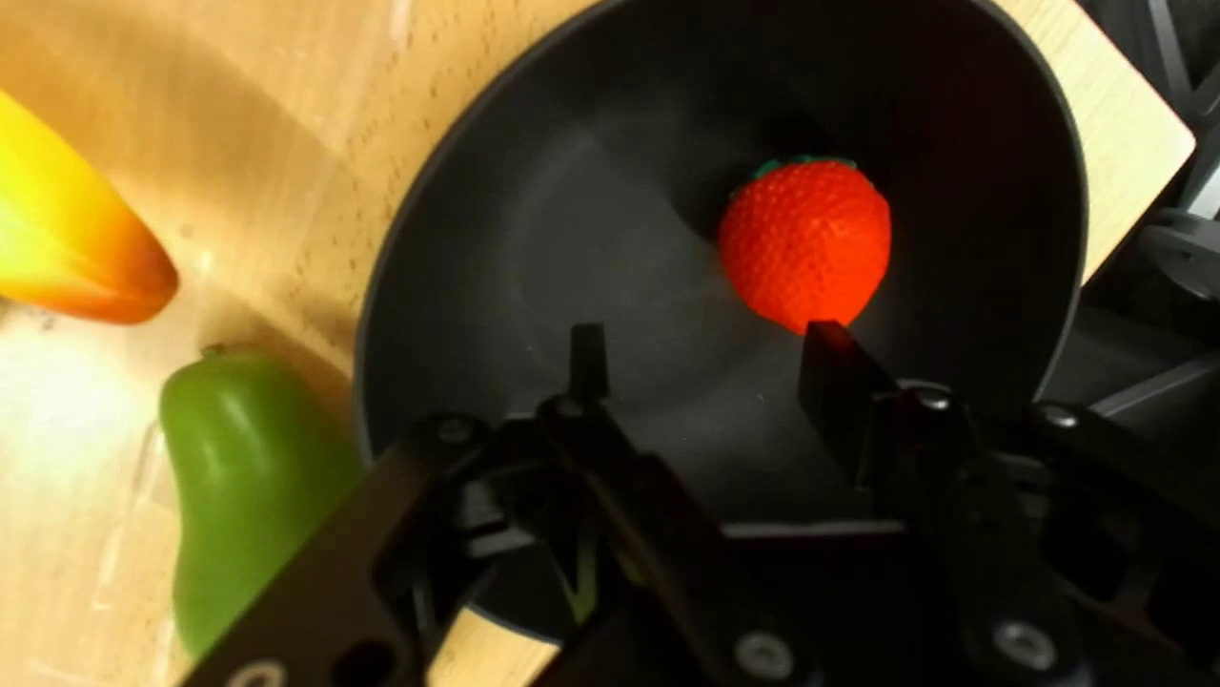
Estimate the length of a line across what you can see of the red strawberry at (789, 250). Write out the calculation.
Physical size ≈ 4.2 cm
Opposite edges: (723, 265), (889, 228)
Size in the image = √((889 − 723)² + (265 − 228)²) = 170 px
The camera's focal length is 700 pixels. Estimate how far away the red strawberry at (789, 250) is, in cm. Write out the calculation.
Distance = focal length × physical size / size in the image = 700 × 4.2 / 170 = 17.3 cm
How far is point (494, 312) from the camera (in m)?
0.19
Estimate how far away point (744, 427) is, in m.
0.23
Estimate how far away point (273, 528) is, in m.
0.16
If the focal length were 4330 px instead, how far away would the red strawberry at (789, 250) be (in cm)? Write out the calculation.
Distance = focal length × physical size / size in the image = 4330 × 4.2 / 170 = 107.0 cm
